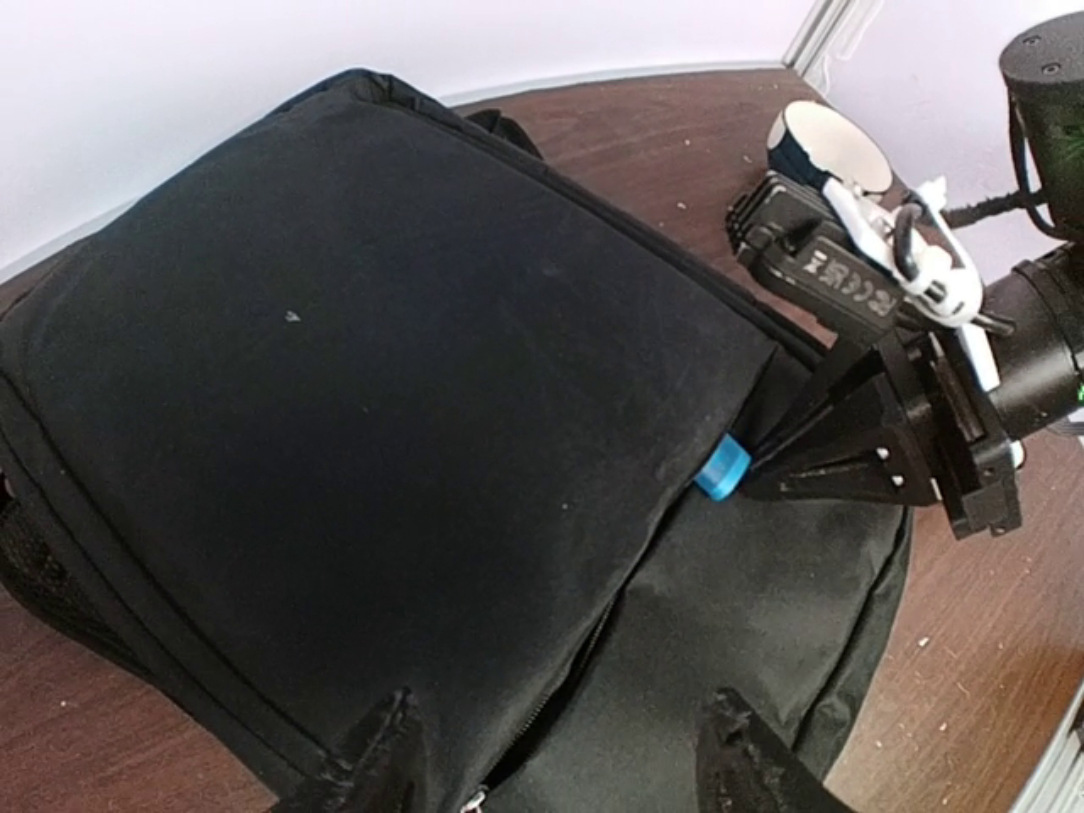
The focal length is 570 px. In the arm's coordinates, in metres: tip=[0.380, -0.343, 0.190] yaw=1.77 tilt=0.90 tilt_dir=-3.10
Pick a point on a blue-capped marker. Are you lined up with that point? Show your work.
Blue-capped marker: pixel (724, 470)
Spot straight below the gripper: (514, 703)
Gap right in the picture ≈ 0.078 m
Gap up in the picture ≈ 0.084 m
Picture right, in the arm's axes = (cos(yaw), sin(yaw)) = (cos(1.77), sin(1.77)) = (-0.198, 0.980)
Picture up, in the arm's axes = (-sin(yaw), cos(yaw)) = (-0.980, -0.198)
Move = gap right × picture right + gap up × picture up = 0.078 × (-0.198, 0.980) + 0.084 × (-0.980, -0.198) = (-0.098, 0.060) m
Goal = tip + move = (0.380, -0.343) + (-0.098, 0.060) = (0.282, -0.283) m
Length of the move = √((-0.098)² + 0.060²) = 0.115 m
Lined up (within 0.02 m)? 0.115 ≥ 0.02, so no
